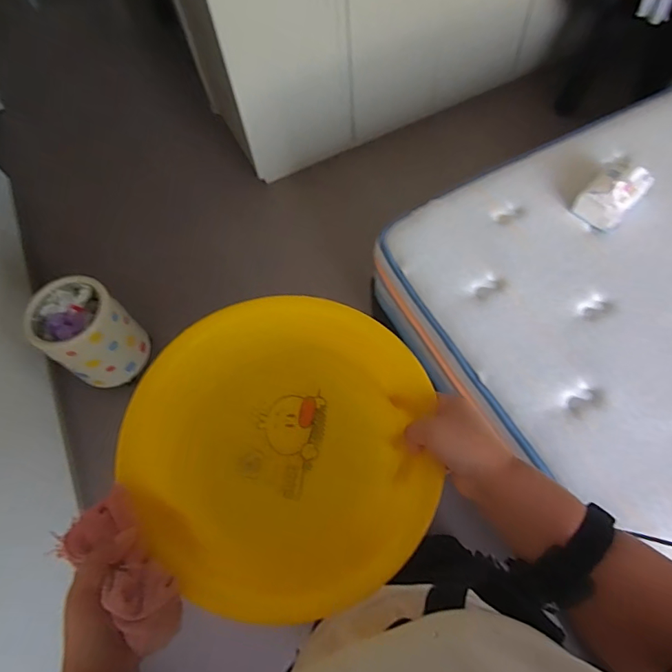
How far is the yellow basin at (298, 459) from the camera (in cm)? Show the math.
Edges: (114, 471), (443, 473)
Physical size: about 32.5 cm
Size in pixels = sqrt((443 - 114)^2 + (473 - 471)^2) = 329 px
Focal length: about 460 px
Distance from the camera = focal length * physical size / size in pixels = 460 * 32.5 / 329 = 45.4 cm
